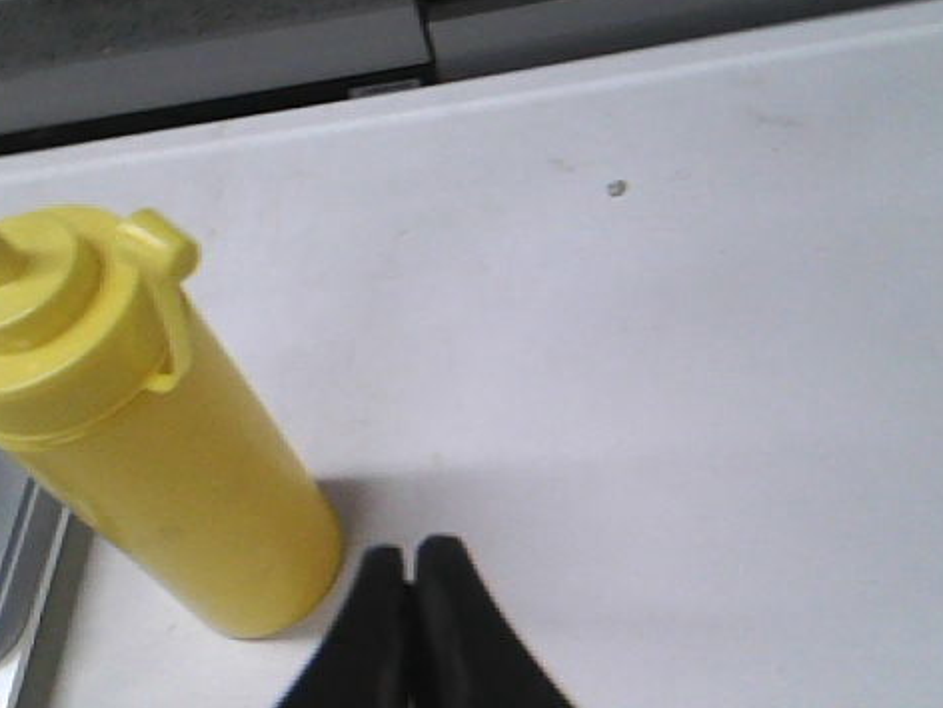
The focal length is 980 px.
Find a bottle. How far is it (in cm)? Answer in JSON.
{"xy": [56, 331], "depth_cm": 22.1}
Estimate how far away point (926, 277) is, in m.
0.371
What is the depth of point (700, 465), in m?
0.348
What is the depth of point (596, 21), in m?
0.481
